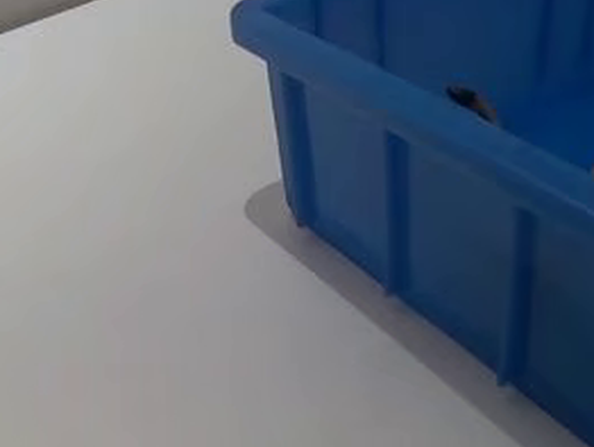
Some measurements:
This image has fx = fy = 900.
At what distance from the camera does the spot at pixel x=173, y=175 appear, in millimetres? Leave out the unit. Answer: 338
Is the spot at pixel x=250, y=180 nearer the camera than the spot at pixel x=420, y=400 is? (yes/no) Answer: No.
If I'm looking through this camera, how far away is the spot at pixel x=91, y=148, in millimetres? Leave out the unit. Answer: 360
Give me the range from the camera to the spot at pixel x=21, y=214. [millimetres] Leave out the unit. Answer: 326
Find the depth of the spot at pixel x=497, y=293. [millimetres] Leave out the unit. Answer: 224
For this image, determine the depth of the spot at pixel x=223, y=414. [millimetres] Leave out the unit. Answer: 238
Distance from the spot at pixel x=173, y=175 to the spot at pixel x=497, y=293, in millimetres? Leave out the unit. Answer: 154
